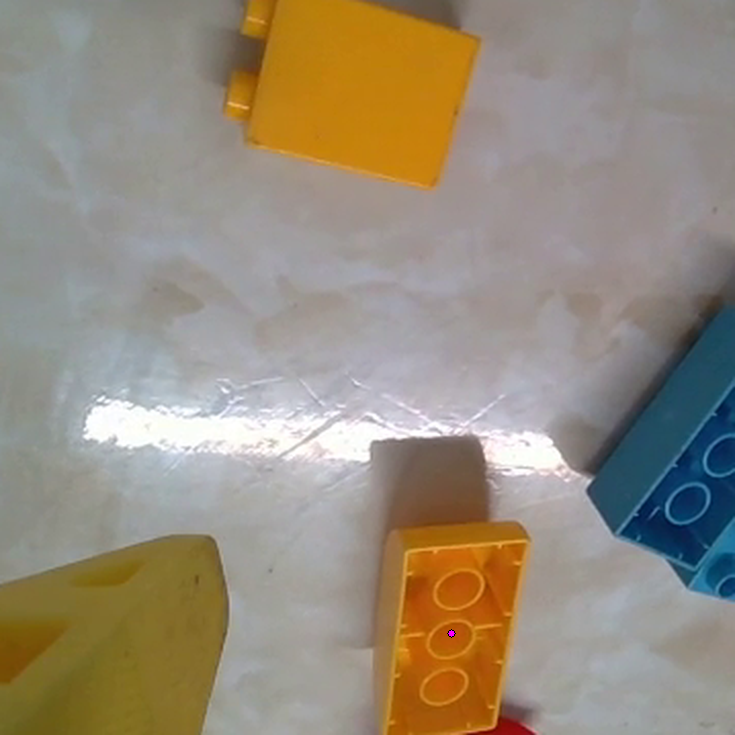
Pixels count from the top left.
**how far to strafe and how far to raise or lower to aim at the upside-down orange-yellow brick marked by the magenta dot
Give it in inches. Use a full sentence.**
To center the upside-down orange-yellow brick marked by the magenta dot on the tool axis, the gripper moves 0.4 inches to the left and 3.8 inches down.

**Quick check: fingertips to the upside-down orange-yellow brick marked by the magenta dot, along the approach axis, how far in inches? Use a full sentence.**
Ignoring sideways offset, the upside-down orange-yellow brick marked by the magenta dot is ahead of the fingertips along the gripper's pointing direction by 3.0 inches.

